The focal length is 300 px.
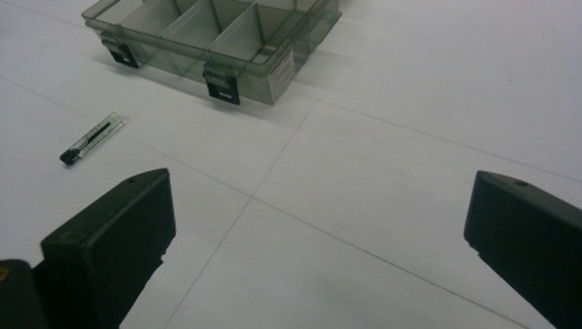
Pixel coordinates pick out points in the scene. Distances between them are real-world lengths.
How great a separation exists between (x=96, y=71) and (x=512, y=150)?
35.2 cm

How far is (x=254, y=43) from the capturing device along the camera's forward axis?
257mm

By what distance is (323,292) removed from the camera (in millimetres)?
158

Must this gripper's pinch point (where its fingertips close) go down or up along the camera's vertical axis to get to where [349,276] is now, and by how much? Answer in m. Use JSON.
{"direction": "down", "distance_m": 0.054}

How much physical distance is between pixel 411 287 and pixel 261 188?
0.103 metres

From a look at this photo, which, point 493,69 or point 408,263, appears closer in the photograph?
point 408,263

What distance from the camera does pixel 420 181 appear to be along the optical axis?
186 mm

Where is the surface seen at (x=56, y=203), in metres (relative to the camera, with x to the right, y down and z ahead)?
(-0.163, 0.028, 0.207)

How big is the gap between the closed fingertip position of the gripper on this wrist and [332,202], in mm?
76

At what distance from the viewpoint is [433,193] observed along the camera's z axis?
0.181 m

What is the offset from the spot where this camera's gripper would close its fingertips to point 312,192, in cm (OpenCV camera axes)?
(0.5, 1.2, 7.7)

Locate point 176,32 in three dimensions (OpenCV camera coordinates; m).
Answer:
(-0.092, -0.107, 0.240)

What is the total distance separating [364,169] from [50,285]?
16.9 centimetres

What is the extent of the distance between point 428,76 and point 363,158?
0.095 m

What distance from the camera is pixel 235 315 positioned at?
156 mm

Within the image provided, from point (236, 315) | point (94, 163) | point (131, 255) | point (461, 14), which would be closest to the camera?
point (131, 255)

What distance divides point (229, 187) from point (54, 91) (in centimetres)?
21.3

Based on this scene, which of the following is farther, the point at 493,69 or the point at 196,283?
the point at 493,69

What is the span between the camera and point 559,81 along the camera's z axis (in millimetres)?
216

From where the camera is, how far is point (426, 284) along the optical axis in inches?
6.07

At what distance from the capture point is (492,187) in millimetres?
80

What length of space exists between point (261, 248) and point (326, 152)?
77 mm

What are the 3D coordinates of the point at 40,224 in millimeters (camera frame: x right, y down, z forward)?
(-168, 41, 199)

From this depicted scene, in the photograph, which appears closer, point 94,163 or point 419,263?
point 419,263

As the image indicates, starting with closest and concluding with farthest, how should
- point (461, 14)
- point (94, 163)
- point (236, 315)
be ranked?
1. point (236, 315)
2. point (94, 163)
3. point (461, 14)

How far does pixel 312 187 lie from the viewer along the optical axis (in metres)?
0.192

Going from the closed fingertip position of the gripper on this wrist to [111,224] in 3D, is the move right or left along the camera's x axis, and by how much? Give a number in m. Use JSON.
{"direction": "left", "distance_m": 0.046}
